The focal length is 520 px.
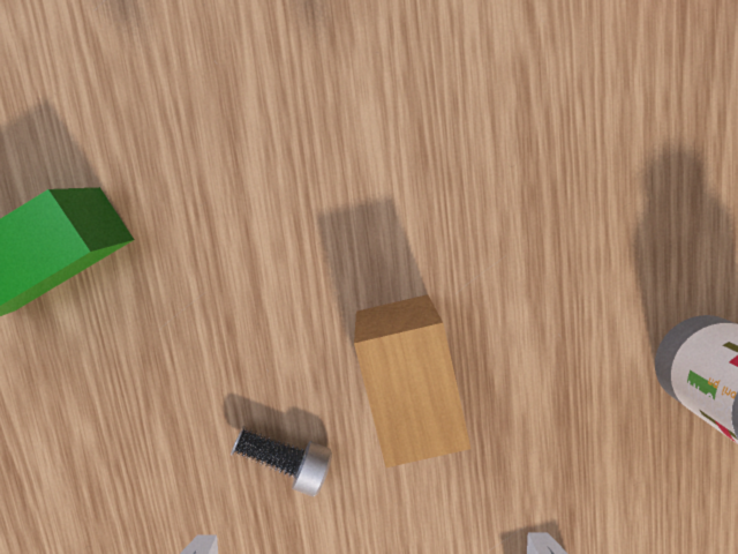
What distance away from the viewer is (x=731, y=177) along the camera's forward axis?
0.256 m

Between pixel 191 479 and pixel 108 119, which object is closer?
pixel 108 119

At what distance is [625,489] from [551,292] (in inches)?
4.75

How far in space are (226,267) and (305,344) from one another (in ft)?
0.183

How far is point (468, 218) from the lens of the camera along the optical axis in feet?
0.851

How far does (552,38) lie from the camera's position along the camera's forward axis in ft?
0.801

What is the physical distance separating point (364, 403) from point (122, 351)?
12.8 cm

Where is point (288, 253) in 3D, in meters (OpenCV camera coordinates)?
(-0.040, -0.012, 0.262)

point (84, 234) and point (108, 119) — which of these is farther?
point (108, 119)

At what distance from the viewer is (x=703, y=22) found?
24.3cm

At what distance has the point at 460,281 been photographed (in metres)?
0.265

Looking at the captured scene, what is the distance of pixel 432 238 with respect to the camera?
10.28 inches

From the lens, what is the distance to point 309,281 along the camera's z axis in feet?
0.868

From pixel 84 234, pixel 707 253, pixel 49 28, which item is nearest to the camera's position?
pixel 84 234

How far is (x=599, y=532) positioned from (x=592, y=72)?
24.4 centimetres

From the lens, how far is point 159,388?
0.902ft

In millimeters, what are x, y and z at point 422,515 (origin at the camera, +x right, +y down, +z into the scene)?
(30, 132, 290)
